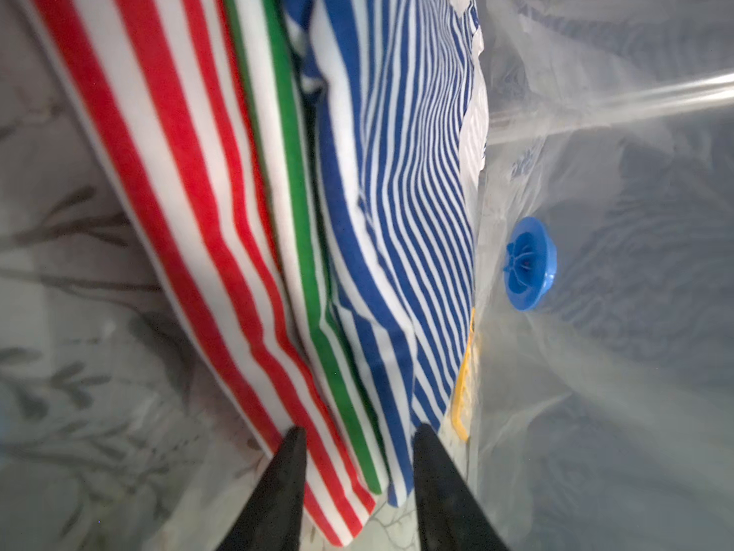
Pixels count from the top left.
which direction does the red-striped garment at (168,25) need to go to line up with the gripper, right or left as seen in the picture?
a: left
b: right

b

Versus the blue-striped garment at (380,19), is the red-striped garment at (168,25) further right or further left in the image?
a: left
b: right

a

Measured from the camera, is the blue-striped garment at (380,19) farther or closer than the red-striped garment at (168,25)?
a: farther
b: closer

a

